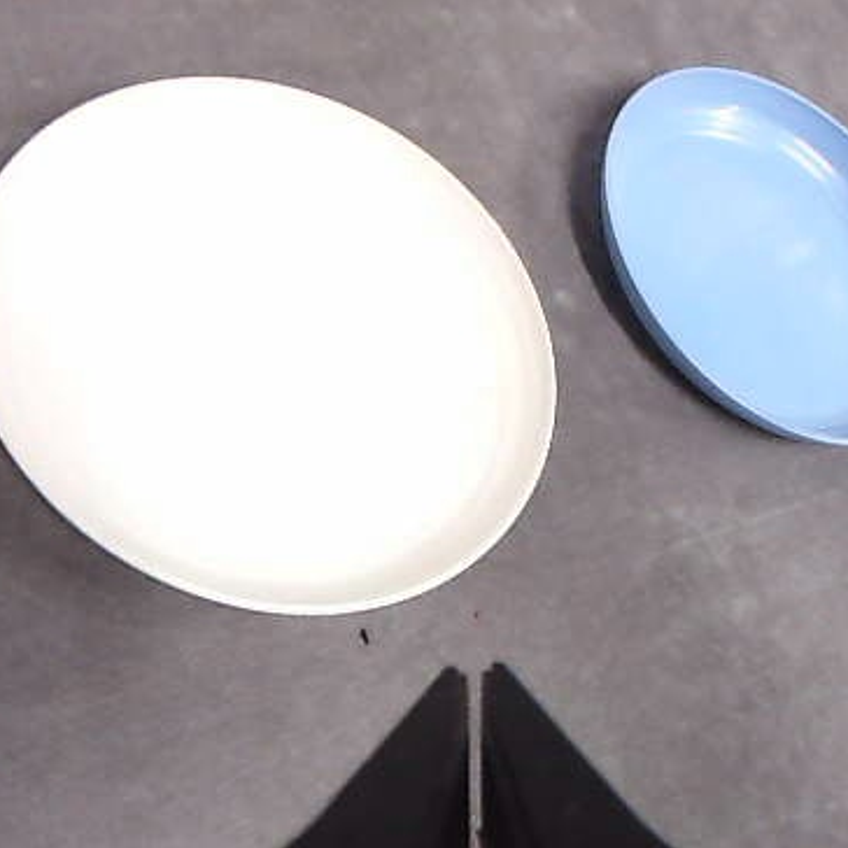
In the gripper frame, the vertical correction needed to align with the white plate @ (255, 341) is 2.5 cm down.
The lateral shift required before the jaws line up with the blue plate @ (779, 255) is 14.7 cm right.
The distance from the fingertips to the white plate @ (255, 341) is 26.8 cm.
